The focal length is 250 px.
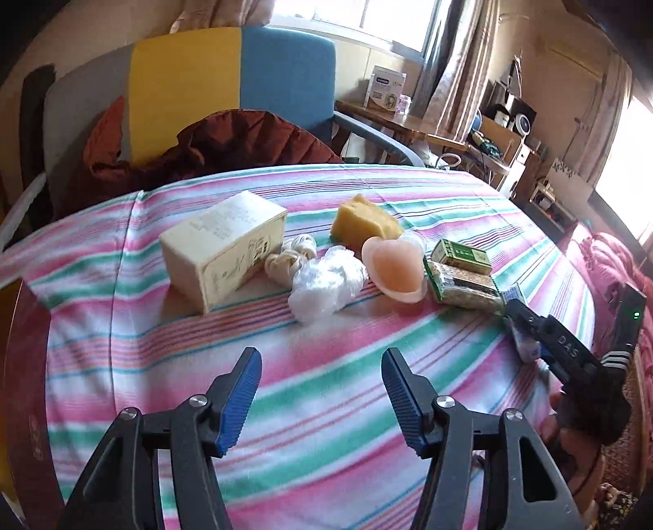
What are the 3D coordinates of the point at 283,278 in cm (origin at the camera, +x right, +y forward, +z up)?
(-3.0, 19.9, 0.5)

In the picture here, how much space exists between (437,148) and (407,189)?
86.5 centimetres

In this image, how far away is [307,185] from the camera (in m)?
0.34

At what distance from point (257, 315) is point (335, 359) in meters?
0.07

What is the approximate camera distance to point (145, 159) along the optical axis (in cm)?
58.7

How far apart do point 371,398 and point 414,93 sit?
68.73 inches

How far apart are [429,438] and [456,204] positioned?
460 millimetres

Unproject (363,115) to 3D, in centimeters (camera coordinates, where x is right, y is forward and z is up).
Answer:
(18.9, 91.0, 74.1)

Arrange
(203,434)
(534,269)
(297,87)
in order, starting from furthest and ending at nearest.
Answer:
1. (297,87)
2. (534,269)
3. (203,434)

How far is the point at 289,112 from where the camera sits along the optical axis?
0.73 m

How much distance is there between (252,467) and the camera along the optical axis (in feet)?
0.37

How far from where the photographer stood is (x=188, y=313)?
0.17 meters

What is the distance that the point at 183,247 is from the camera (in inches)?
5.78

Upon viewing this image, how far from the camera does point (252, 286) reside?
7.94 inches

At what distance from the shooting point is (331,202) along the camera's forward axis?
317 millimetres

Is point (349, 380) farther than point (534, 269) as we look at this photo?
No

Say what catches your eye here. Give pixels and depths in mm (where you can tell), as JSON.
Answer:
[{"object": "cream box", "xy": [220, 249], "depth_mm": 154}, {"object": "crumpled clear bag", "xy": [327, 283]}, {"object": "yellow sponge", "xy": [365, 224], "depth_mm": 245}, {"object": "green box", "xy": [461, 255], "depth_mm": 246}, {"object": "snack packet", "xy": [463, 288], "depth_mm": 218}, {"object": "yellow-and-blue chair", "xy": [233, 90], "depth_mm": 592}]

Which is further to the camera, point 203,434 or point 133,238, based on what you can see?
point 133,238
